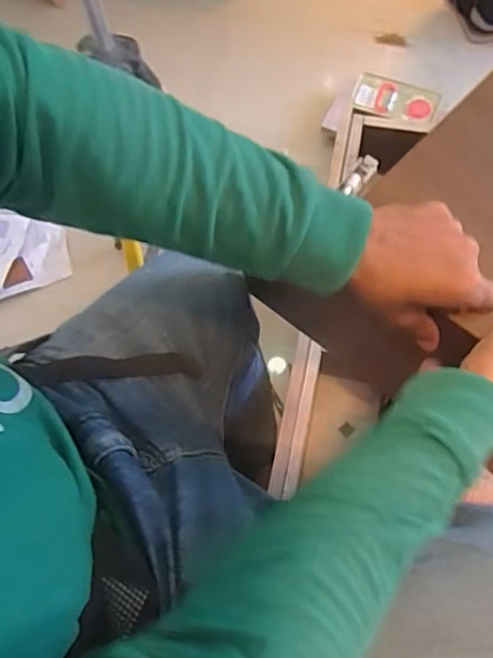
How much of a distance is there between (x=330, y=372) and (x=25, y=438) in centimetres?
68.5

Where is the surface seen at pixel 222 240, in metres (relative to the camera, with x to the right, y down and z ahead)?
(-0.015, -0.056, 0.421)

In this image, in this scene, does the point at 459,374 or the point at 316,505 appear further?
the point at 459,374

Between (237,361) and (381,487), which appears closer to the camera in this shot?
(381,487)

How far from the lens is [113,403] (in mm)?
527

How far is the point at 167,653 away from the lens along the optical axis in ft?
0.871

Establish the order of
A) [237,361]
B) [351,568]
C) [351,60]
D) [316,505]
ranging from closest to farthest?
1. [351,568]
2. [316,505]
3. [237,361]
4. [351,60]

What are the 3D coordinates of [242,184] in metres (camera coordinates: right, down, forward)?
(-0.001, -0.088, 0.403)

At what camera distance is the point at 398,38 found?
5.286 ft

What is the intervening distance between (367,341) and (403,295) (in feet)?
1.154

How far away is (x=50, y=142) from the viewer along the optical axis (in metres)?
0.353

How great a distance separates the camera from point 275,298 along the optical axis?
81.4cm

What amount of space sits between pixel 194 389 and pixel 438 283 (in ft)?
0.865

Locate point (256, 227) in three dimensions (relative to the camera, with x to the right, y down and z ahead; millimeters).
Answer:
(8, -64, 411)

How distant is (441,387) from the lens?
0.375m

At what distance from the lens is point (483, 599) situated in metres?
0.344

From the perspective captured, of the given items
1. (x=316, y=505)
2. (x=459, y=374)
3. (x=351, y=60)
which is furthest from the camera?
(x=351, y=60)

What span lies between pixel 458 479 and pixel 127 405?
0.305 metres

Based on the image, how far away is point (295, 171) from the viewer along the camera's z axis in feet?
1.361

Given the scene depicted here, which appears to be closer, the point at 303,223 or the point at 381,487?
the point at 381,487

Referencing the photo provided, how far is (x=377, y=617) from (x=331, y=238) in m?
0.244

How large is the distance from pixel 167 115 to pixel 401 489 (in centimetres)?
25.9

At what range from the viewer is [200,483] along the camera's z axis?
48.2 cm
